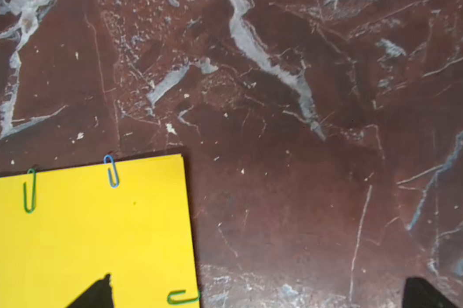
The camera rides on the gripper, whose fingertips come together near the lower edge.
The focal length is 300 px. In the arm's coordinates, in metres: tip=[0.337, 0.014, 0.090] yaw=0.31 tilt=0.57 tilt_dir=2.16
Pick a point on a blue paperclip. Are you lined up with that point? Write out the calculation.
Blue paperclip: at (108, 156)
Where the gripper would land: (281, 231)
Offset right in the image ≈ -0.114 m
Offset up in the image ≈ 0.039 m
Image right, in the arm's axes = (cos(yaw), sin(yaw)) = (cos(0.31), sin(0.31)) = (0.952, 0.305)
Image up, in the arm's axes = (-sin(yaw), cos(yaw)) = (-0.305, 0.952)
Move = offset right * image right + offset up * image up = -0.114 * (0.952, 0.305) + 0.039 * (-0.305, 0.952) = (-0.120, 0.002) m
Goal = tip + move = (0.337, 0.014) + (-0.120, 0.002) = (0.217, 0.016) m
Length of the move = sqrt((-0.120)^2 + 0.002^2) = 0.120 m
Lined up (within 0.02 m)? 0.120 >= 0.02, so no
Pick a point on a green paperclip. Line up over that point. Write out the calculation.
Green paperclip: at (175, 292)
Where the gripper would land: (281, 231)
Offset right in the image ≈ -0.066 m
Offset up in the image ≈ -0.039 m
Image right, in the arm's axes = (cos(yaw), sin(yaw)) = (cos(0.31), sin(0.31)) = (0.952, 0.305)
Image up, in the arm's axes = (-sin(yaw), cos(yaw)) = (-0.305, 0.952)
Move = offset right * image right + offset up * image up = -0.066 * (0.952, 0.305) + (-0.039) * (-0.305, 0.952) = (-0.051, -0.057) m
Goal = tip + move = (0.337, 0.014) + (-0.051, -0.057) = (0.286, -0.043) m
Length of the move = sqrt((-0.051)^2 + (-0.057)^2) = 0.076 m
Already lined up (within 0.02 m)? 0.076 >= 0.02, so no
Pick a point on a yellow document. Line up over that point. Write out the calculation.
Yellow document: at (93, 231)
Where the gripper would land: (281, 231)
Offset right in the image ≈ -0.124 m
Offset up in the image ≈ -0.007 m
Image right, in the arm's axes = (cos(yaw), sin(yaw)) = (cos(0.31), sin(0.31)) = (0.952, 0.305)
Image up, in the arm's axes = (-sin(yaw), cos(yaw)) = (-0.305, 0.952)
Move = offset right * image right + offset up * image up = -0.124 * (0.952, 0.305) + (-0.007) * (-0.305, 0.952) = (-0.116, -0.044) m
Goal = tip + move = (0.337, 0.014) + (-0.116, -0.044) = (0.221, -0.030) m
Length of the move = sqrt((-0.116)^2 + (-0.044)^2) = 0.124 m
Already lined up (within 0.02 m)? 0.124 >= 0.02, so no
